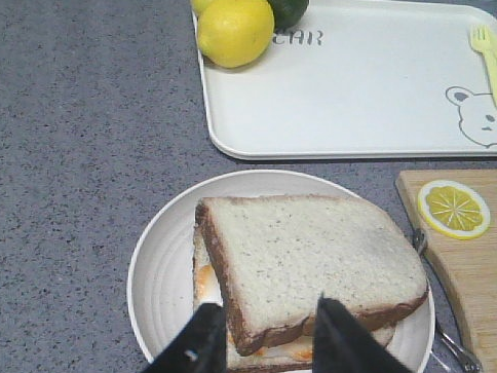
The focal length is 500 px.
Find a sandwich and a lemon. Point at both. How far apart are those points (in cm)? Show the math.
Sandwich: at (273, 253), depth ≈ 30.8 cm
Lemon: at (451, 207), depth ≈ 40.2 cm
Difference in the image plane ≈ 14.5 cm
Depth difference = 40.2 - 30.8 = 9.4 cm
Total distance = √(difference in the image plane² + depth difference²) = √(14.5² + 9.4²) = 17.3 cm
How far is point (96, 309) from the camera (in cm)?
32.4
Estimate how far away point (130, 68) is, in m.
0.486
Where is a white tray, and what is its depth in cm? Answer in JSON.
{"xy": [376, 78], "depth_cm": 53.4}
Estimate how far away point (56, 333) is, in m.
0.310
